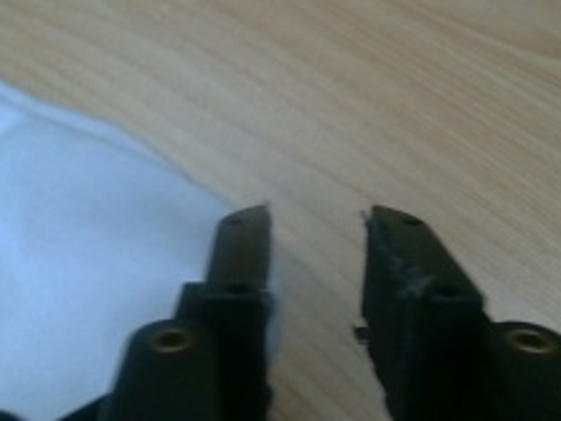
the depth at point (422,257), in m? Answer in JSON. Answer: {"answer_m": 0.084}
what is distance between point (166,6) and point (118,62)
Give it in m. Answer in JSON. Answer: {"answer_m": 0.029}
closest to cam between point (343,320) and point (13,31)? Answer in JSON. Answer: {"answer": "point (343,320)"}
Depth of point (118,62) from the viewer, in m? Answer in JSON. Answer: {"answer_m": 0.187}
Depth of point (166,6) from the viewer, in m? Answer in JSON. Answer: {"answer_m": 0.199}
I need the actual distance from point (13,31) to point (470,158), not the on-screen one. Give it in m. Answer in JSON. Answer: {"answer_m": 0.161}
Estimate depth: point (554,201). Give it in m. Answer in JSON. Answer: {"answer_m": 0.181}
